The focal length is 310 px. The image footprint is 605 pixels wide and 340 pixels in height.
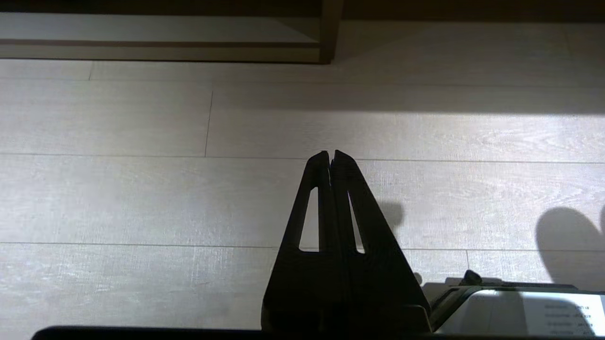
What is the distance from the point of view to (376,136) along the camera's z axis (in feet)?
2.324

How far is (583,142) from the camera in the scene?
0.704m

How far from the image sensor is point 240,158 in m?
0.694

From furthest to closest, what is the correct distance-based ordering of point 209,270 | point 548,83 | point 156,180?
point 548,83 > point 156,180 > point 209,270

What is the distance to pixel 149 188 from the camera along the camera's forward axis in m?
0.675

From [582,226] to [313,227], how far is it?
57.5cm

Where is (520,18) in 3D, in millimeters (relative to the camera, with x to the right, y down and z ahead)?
(561, -402, 794)

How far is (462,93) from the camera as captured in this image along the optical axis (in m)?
0.738

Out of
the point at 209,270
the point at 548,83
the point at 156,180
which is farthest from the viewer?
the point at 548,83

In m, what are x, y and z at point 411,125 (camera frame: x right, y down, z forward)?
(0.251, -0.112, 0.716)

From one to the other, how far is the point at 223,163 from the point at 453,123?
53.9 cm

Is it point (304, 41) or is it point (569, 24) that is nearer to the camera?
point (304, 41)

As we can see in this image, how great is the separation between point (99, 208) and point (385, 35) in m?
0.788

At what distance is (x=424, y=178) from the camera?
68.2 cm

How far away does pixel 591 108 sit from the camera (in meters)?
0.726

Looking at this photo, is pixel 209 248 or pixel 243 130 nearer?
pixel 209 248

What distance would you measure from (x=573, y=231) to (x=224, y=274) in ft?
2.426

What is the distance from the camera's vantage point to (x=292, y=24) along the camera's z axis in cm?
70.0

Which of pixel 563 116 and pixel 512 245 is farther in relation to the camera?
pixel 563 116

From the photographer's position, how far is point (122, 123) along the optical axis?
2.354 feet

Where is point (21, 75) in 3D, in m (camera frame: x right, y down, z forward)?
(-0.696, -0.240, 0.752)

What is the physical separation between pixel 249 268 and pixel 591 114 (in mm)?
860

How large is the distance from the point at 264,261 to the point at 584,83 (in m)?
0.868
